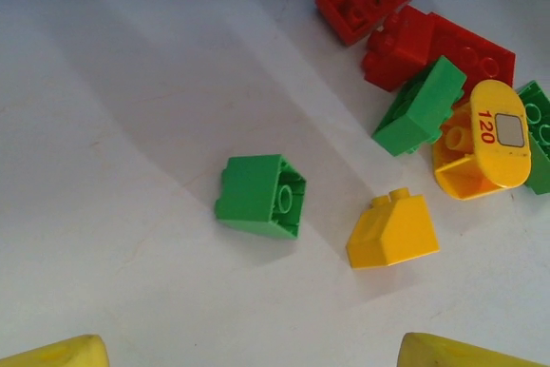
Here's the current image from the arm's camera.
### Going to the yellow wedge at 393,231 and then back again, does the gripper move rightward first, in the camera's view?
yes

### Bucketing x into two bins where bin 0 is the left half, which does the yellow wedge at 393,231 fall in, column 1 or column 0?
column 1

